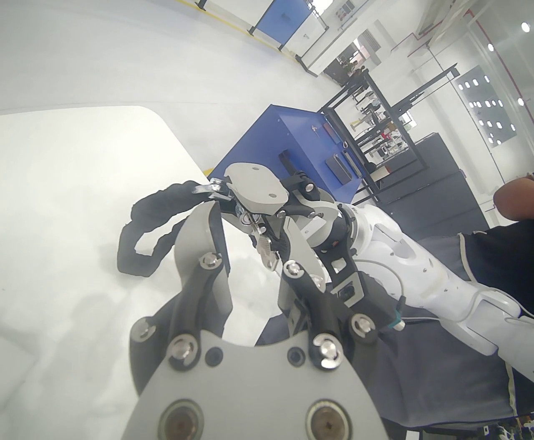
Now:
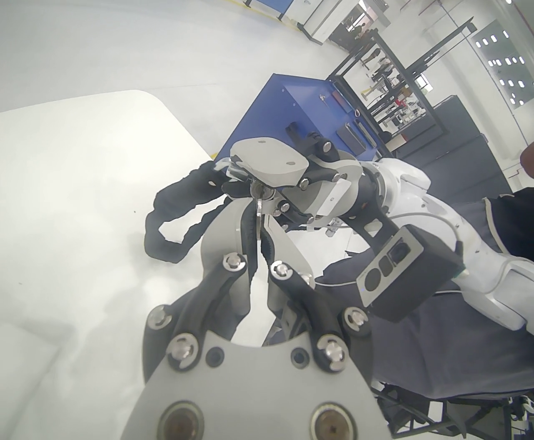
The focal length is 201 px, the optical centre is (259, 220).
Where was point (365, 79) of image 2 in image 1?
[355, 111]
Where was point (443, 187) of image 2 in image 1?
[423, 218]
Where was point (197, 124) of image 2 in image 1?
[193, 139]
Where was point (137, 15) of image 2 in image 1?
[144, 30]
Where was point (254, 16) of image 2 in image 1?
[256, 44]
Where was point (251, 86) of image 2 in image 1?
[248, 109]
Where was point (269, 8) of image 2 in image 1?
[270, 38]
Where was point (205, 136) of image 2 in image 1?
[199, 152]
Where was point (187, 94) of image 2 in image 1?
[185, 110]
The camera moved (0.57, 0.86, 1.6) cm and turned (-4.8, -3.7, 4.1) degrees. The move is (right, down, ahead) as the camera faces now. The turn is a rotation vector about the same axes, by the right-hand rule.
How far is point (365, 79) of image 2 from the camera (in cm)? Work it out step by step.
Match in image 1: (355, 111)
Lens distortion: too large to triangulate
Estimated depth ≈ 470.8 cm
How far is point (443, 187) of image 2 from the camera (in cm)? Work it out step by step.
Match in image 1: (423, 218)
Lens distortion: too large to triangulate
Estimated depth ≈ 340.1 cm
